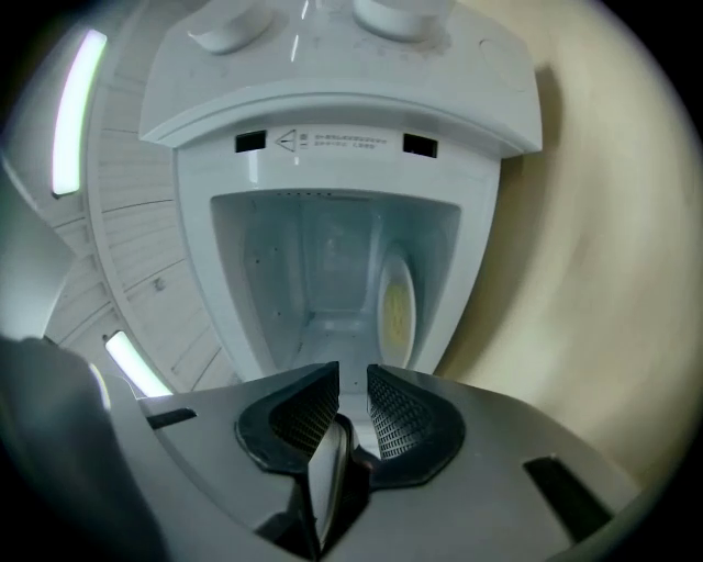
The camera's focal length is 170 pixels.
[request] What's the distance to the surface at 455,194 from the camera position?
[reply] It's about 11.8 centimetres away.
